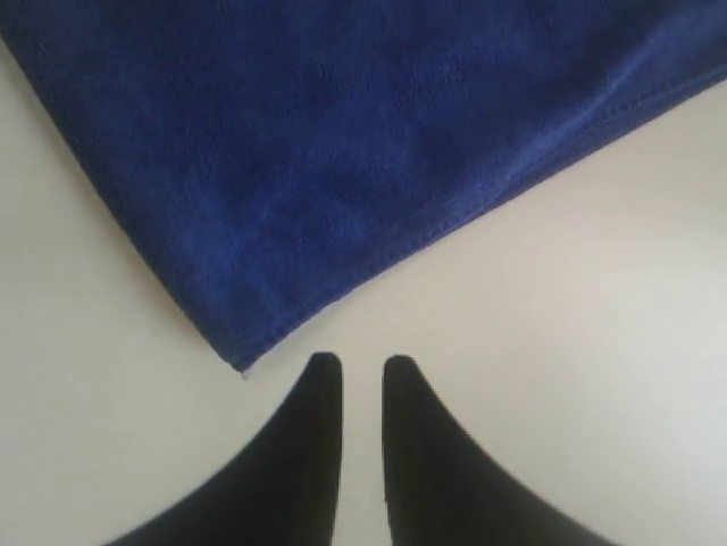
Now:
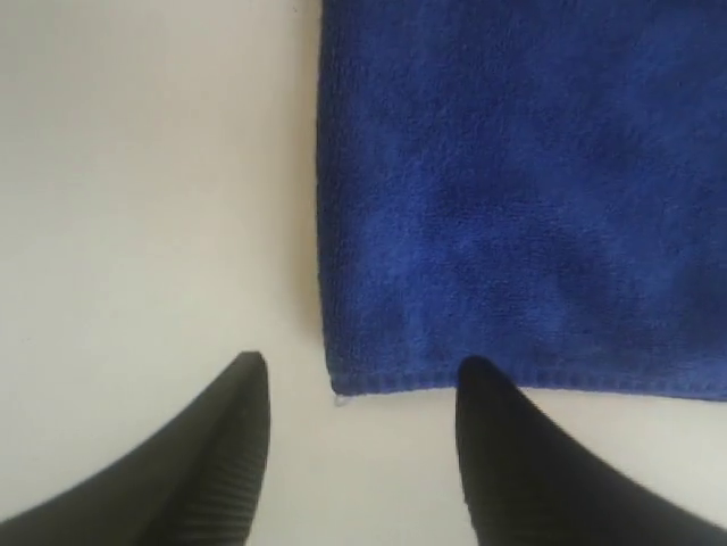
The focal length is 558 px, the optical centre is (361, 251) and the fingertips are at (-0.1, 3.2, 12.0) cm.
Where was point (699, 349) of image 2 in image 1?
[451, 187]
